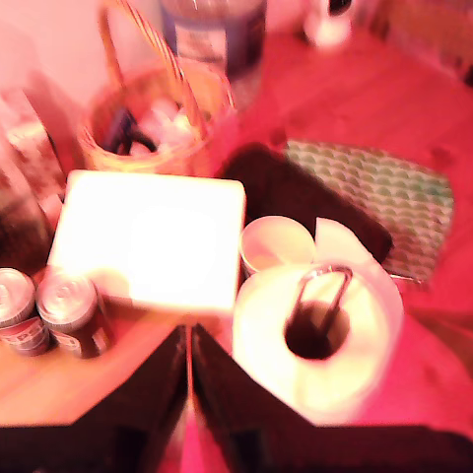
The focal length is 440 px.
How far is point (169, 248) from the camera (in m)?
0.513
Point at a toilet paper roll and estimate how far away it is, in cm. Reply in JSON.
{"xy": [327, 389], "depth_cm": 27.6}
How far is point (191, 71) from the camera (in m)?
0.620
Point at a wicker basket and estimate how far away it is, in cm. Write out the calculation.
Position in the image: (209, 98)
Opposite edges: (110, 85), (234, 106)
Apparent size = sqrt((234 - 110)^2 + (106 - 85)^2) = 126 px
Physical size ≈ 17.4 cm
Distance = focal length * physical size / apparent size = 440 * 17.4 / 126 = 60.8 cm
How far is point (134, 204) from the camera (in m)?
0.535
